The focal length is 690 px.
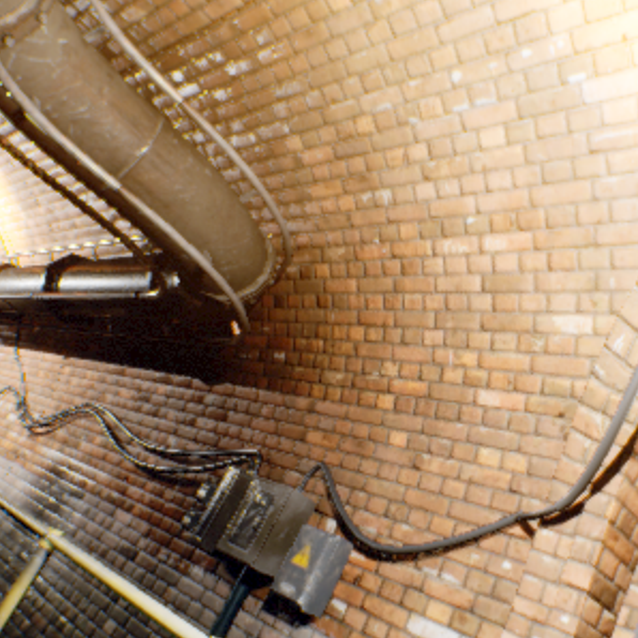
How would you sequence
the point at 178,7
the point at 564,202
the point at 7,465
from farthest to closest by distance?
the point at 7,465, the point at 178,7, the point at 564,202

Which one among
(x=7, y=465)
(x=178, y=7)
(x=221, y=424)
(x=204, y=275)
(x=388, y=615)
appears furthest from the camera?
(x=7, y=465)

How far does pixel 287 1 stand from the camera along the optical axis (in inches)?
140

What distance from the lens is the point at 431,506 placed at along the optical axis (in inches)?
129

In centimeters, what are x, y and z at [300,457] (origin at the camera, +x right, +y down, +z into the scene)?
(-9, 86, 419)

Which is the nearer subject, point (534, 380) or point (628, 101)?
point (628, 101)

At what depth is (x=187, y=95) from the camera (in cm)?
468

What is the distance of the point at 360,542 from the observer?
3390 millimetres

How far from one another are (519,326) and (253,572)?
2068 mm

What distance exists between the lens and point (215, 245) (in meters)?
3.51

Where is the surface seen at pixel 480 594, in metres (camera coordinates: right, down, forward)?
(0.71, 1.21, 2.82)

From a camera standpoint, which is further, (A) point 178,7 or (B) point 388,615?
(A) point 178,7

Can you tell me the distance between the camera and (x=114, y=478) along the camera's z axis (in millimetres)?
5793

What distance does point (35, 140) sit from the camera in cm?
316

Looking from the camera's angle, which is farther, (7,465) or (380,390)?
(7,465)

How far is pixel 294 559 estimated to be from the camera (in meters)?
3.53

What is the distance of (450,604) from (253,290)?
193 cm

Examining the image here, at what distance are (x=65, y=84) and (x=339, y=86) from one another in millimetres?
1309

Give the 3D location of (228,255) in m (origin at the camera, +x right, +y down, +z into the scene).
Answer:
(-0.42, -0.29, 3.58)

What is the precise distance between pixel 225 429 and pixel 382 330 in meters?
1.63

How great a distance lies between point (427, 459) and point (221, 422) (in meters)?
2.02

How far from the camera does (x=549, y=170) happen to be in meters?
2.89

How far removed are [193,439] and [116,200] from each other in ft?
7.76
